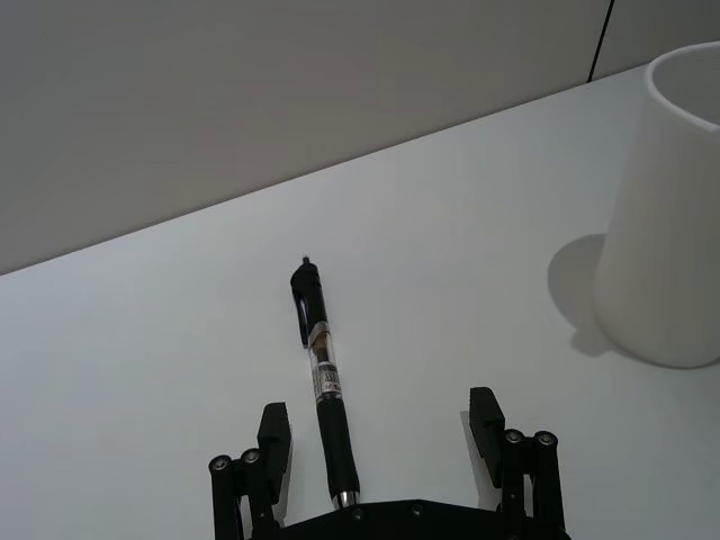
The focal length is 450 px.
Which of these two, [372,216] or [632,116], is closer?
[372,216]

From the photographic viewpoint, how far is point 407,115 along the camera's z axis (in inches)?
13.07

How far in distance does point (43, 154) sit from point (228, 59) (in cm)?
11.1

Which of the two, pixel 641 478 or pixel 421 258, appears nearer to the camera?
pixel 641 478

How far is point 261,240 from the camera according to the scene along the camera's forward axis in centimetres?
27.3

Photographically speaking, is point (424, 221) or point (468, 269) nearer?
point (468, 269)

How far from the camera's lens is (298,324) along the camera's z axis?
9.09 inches

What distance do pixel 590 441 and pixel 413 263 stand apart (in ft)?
0.402

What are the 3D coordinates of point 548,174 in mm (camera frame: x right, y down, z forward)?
(132, -62, 311)

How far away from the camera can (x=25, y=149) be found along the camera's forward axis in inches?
8.90

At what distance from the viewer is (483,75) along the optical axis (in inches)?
13.50

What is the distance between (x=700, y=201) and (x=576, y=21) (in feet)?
0.941

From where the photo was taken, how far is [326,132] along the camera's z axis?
30.7cm

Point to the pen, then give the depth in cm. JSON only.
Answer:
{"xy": [325, 383], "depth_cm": 19.2}

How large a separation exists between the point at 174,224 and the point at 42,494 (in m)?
0.160

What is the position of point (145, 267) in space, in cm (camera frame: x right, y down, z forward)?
(-12.7, 0.2, 26.0)

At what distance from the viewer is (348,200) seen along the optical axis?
0.296 m

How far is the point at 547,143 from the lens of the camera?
0.338 m
